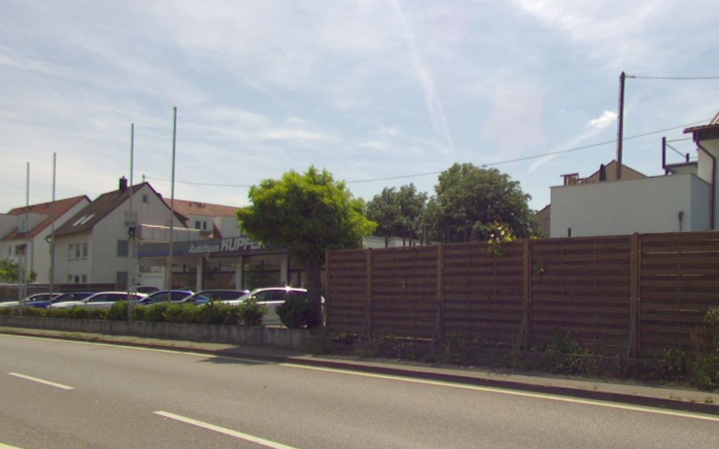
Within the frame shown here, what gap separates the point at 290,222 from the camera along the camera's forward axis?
15508 mm

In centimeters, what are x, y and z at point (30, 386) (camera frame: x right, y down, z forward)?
(-515, 251, 1056)

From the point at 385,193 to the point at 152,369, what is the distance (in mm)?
49935

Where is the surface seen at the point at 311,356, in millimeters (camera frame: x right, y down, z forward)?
(-994, 2698, 13544)

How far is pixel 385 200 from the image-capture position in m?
61.7

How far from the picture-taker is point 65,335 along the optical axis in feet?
79.1

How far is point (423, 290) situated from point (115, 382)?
552 cm

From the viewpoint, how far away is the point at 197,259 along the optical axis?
133ft

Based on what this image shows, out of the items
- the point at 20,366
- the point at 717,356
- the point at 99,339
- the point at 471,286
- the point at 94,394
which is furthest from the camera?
the point at 99,339

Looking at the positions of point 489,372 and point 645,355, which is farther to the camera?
point 489,372

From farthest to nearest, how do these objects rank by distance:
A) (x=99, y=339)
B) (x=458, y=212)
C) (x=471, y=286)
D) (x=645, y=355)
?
(x=458, y=212) → (x=99, y=339) → (x=471, y=286) → (x=645, y=355)

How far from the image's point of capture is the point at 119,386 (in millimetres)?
10447

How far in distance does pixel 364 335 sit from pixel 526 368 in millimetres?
4160

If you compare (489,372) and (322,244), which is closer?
(489,372)

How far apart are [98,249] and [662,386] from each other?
58273 millimetres

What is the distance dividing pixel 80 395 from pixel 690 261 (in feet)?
29.4

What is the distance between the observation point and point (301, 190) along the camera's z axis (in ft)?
50.1

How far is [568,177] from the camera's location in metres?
22.9

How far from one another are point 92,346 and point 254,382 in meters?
10.6

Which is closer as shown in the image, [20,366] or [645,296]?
[645,296]

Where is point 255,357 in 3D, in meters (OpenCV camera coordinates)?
(-2.16, 2.73, 13.66)

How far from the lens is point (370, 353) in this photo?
12.5 m

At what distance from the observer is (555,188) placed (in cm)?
2293
